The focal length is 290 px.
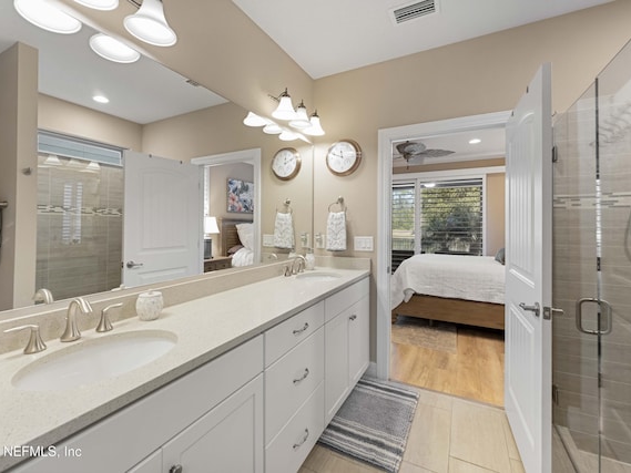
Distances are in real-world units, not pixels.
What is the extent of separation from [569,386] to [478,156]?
4451mm

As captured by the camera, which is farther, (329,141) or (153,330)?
(329,141)

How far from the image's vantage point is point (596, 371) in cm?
158

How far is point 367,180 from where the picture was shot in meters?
2.42

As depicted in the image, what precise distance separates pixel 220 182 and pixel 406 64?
1.75 m

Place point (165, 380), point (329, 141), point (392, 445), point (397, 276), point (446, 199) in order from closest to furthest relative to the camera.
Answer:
1. point (165, 380)
2. point (392, 445)
3. point (329, 141)
4. point (397, 276)
5. point (446, 199)

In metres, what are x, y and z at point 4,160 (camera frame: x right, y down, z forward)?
(-0.97, -0.24, 0.89)

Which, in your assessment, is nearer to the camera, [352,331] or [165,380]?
[165,380]

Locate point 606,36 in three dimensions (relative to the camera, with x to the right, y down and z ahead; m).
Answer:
(1.76, -1.22, 1.74)

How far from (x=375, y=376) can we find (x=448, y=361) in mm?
798

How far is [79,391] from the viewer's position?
2.11 feet

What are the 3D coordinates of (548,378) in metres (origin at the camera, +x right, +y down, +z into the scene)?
(1.01, 0.61, 1.24)

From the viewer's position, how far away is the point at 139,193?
1332 mm

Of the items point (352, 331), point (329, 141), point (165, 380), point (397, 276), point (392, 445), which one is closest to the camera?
point (165, 380)

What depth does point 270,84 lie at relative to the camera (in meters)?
2.15

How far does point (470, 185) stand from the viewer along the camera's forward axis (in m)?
5.39

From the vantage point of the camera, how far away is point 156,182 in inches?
55.8

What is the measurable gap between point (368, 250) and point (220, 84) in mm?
1625

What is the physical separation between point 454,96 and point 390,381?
2.28 meters

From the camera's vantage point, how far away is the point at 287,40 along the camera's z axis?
2147 millimetres

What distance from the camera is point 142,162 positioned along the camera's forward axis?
4.36 feet

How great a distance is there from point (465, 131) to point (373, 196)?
824 mm
